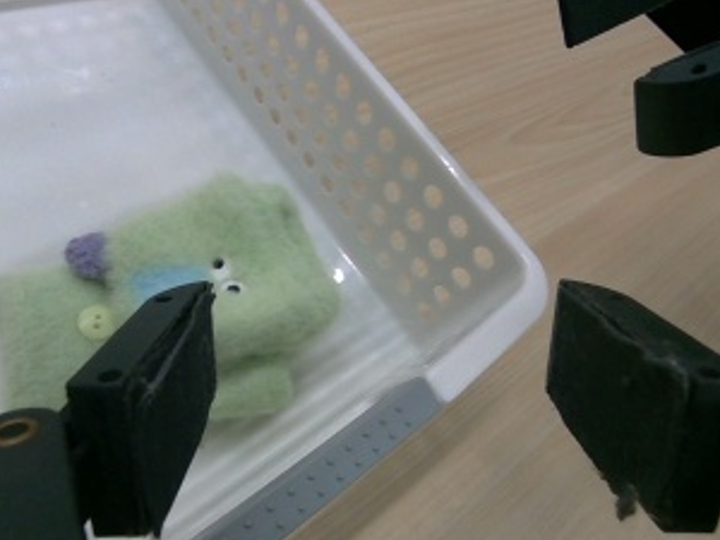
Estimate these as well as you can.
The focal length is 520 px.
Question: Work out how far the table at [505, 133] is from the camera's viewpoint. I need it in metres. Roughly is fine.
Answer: 0.35

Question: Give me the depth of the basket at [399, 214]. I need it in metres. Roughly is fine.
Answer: 0.22

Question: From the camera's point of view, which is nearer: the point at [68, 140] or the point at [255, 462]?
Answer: point at [255, 462]

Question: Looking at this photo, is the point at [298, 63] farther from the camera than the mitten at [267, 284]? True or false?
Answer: true

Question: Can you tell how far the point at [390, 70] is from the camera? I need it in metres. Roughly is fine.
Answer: 0.34

